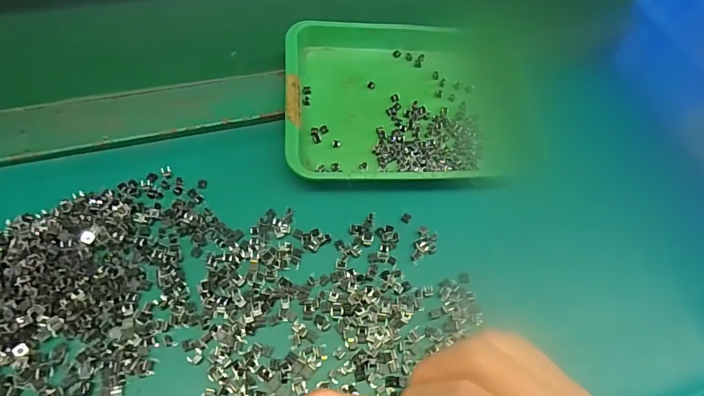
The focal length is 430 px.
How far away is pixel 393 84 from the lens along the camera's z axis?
15.53 inches

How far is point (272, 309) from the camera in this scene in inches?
11.15

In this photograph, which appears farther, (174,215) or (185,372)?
(174,215)

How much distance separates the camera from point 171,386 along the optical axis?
0.254m

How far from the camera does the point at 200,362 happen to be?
0.261 m

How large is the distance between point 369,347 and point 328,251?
0.238 feet

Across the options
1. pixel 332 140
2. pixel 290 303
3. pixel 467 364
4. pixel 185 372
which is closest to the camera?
pixel 467 364

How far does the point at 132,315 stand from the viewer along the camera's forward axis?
0.273m

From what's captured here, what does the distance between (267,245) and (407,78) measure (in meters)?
0.207

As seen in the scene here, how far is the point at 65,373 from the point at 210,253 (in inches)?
4.20

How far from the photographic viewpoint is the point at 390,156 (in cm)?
35.6

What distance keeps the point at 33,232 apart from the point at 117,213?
0.171ft

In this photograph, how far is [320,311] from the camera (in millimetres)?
286

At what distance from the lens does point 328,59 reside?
0.403 metres

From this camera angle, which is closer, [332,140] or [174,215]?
[174,215]

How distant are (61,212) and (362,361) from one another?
9.20 inches

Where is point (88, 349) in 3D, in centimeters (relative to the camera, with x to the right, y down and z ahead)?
(-15.9, 9.2, 25.9)

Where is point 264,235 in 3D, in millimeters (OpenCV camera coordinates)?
(-64, 27, 311)

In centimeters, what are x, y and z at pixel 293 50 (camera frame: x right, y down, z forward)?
(-5.2, -13.0, 37.8)

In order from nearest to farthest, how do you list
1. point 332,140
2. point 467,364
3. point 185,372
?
1. point 467,364
2. point 185,372
3. point 332,140

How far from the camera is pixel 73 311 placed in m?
0.268
